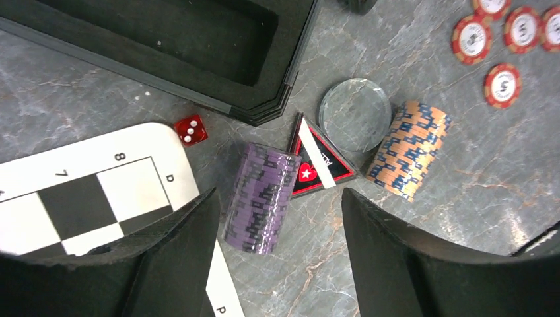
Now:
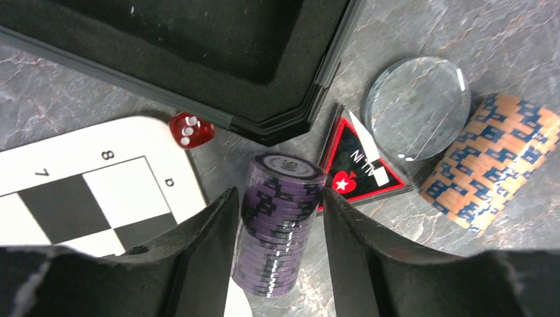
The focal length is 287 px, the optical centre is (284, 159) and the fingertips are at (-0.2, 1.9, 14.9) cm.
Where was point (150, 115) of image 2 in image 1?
[159, 122]
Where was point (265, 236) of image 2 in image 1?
[254, 197]
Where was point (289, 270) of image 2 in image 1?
[272, 231]
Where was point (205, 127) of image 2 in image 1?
[202, 129]
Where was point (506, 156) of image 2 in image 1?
[416, 140]
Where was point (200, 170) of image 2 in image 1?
[195, 167]
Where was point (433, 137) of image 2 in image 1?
[369, 135]
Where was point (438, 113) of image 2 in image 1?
[370, 118]
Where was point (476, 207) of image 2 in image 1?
[403, 178]
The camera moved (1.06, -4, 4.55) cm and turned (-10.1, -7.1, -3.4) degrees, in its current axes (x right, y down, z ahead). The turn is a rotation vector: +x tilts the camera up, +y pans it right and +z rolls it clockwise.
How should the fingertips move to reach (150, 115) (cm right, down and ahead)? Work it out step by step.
In image 1: (159, 122)
Lens distortion: small
Without the rotation = (159, 122) rotated by (10.1, 7.1, 3.4) degrees = (199, 65)
Shift in y = 65 - 115 = -50 px
Pixels from centre = 65 - 159 = -94 px
Depth = (focal length * move down - pixels from centre * move ahead) / shift = (287 * (-4) - (-94) * 4.55) / (-50) = (-1148 - (-427.7)) / (-50) = -720.3 / (-50) = 14.4 cm
Right of the camera = (x - centre x) * depth / focal length = (150 - 284) * 14.4 / 287 = -6.7 cm
Down from the camera = (y - centre y) * depth / focal length = (115 - 159) * 14.4 / 287 = -2.2 cm
Offset = (right, down, depth) - fingertips = (-6.7, -2.2, 14.4) - (-0.2, 1.9, 14.9) = (-6.5, -4.1, -0.5) cm
Between the fingers? no
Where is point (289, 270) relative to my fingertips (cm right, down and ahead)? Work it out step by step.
In image 1: (272, 231)
Lens distortion: small
Without the rotation = (272, 231) rotated by (10.1, 7.1, 3.4) degrees = (305, 179)
Shift in y = 179 - 270 = -91 px
Pixels from centre = 179 - 159 = 20 px
Depth = (focal length * move down - pixels from centre * move ahead) / shift = (287 * (-4) - 20 * 4.55) / (-91) = (-1148 - 91) / (-91) = -1239 / (-91) = 13.6 cm
Right of the camera = (x - centre x) * depth / focal length = (289 - 284) * 13.6 / 287 = 0.2 cm
Down from the camera = (y - centre y) * depth / focal length = (270 - 159) * 13.6 / 287 = 5.3 cm
Offset = (right, down, depth) - fingertips = (0.2, 5.3, 13.6) - (-0.2, 1.9, 14.9) = (0.4, 3.4, -1.3) cm
Between the fingers? maybe
